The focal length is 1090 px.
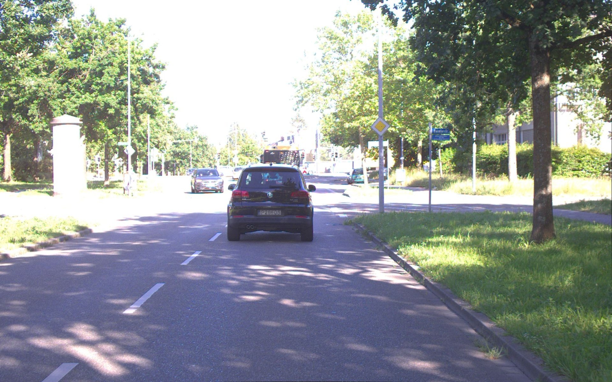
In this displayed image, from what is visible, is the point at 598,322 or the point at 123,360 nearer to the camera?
the point at 123,360

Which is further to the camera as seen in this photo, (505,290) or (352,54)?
(352,54)

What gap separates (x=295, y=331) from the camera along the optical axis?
10.4 m

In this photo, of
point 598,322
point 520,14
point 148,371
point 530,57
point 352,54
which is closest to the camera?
point 148,371

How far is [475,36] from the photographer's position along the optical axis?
1844 cm

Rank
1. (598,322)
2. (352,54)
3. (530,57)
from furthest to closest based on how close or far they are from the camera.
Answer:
(352,54) → (530,57) → (598,322)

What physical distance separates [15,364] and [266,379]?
7.01 feet

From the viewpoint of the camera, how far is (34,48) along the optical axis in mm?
28246

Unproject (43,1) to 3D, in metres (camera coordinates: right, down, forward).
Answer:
(-6.81, -4.82, 28.59)

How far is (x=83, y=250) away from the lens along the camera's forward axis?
2172cm

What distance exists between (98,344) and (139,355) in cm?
71

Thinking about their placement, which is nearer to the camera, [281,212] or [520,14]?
[520,14]

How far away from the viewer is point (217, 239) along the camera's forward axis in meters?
23.8

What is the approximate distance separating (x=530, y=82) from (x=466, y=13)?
4556 mm

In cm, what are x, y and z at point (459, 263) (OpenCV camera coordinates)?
(218, 107, 1535)

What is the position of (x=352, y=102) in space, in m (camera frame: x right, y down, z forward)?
(2.82, -4.88, 63.62)

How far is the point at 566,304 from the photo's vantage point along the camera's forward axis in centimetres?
1085

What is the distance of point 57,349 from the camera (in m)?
9.44

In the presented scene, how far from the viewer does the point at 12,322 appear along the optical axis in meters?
11.2

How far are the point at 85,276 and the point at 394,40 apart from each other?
4681cm

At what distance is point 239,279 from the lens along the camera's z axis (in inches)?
604

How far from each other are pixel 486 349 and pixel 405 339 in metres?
0.86

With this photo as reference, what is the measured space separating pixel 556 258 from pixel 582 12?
443 cm
